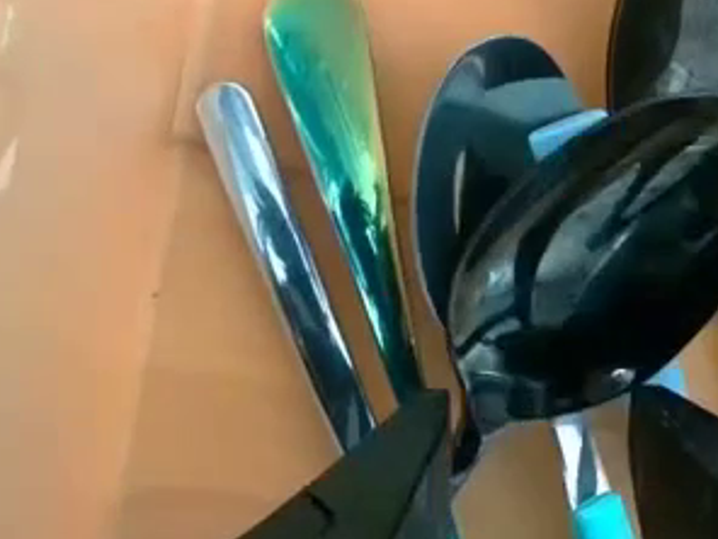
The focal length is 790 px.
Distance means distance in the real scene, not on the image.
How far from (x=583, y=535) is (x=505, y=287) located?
0.06 metres

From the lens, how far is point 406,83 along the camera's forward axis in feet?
0.49

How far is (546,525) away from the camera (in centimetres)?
15.5

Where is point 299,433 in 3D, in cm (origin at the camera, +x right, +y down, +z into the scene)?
(-1.1, 3.2, 15.5)

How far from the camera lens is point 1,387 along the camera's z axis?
15.2cm

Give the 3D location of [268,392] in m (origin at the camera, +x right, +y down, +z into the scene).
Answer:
(-0.016, 0.023, 0.154)

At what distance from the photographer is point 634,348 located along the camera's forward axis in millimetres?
125

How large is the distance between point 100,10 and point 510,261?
0.08 meters

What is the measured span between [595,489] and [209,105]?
0.10 meters

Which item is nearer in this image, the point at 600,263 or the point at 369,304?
the point at 600,263

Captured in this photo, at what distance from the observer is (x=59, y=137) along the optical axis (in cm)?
14.8

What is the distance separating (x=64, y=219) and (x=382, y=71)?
0.06 metres

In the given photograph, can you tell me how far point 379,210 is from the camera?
0.14 meters

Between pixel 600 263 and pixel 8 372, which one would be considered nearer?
pixel 600 263

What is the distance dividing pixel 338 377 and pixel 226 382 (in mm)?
22

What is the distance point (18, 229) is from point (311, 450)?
0.215 feet

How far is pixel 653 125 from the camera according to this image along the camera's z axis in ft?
0.38

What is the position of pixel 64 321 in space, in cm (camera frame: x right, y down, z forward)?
(-5.2, 1.0, 15.1)

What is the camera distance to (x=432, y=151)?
129 mm

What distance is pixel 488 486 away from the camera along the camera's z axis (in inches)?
6.11

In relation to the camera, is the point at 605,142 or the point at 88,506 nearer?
the point at 605,142
